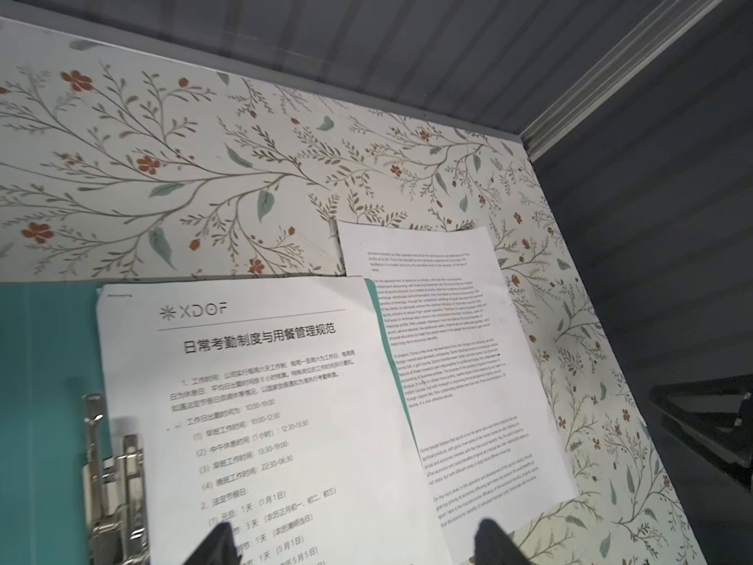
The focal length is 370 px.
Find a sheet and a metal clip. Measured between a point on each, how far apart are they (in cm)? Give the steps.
Sheet: pixel (483, 424), depth ~ 36.8 cm
Metal clip: pixel (113, 477), depth ~ 20.8 cm
Difference in the image plane ~ 26.4 cm
Depth difference = 36.8 - 20.8 = 16.0 cm
Total distance = sqrt(difference in the image plane**2 + depth difference**2) = sqrt(26.4**2 + 16.0**2) = 30.9 cm
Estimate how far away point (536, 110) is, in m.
0.620
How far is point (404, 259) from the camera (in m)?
0.389
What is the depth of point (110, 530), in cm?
19.8
